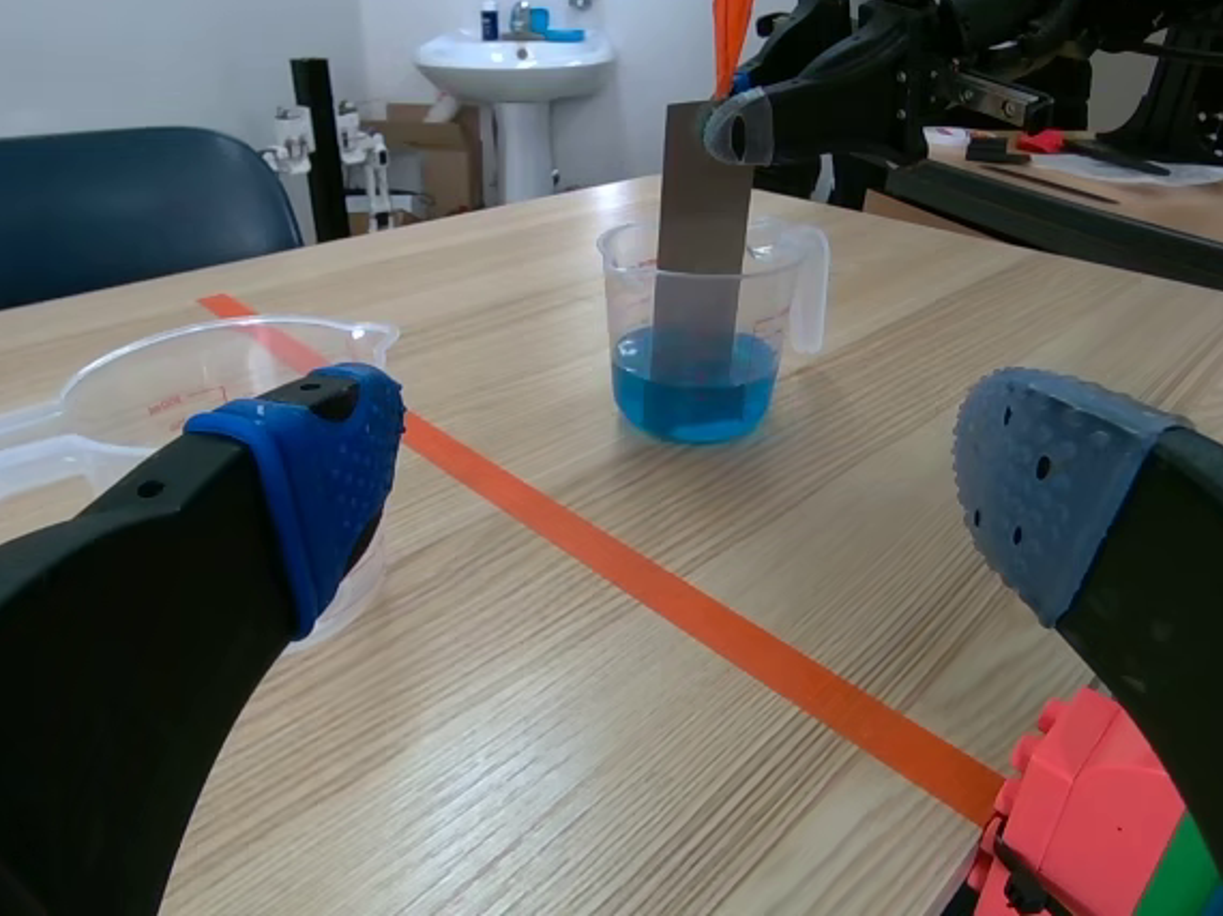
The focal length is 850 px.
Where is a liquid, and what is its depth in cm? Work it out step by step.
Location: (709, 389)
Edges: (615, 382), (771, 392)
Apparent size = √((771 - 615)² + (392 - 382)²) = 156 px
True size ≈ 7.2 cm
Distance from the camera = focal length · true size / apparent size = 850 · 7.2 / 156 = 39.2 cm
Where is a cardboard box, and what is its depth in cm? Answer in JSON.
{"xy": [447, 144], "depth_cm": 255.6}
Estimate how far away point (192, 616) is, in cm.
8.2
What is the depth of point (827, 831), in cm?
21.5
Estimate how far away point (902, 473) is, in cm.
37.6
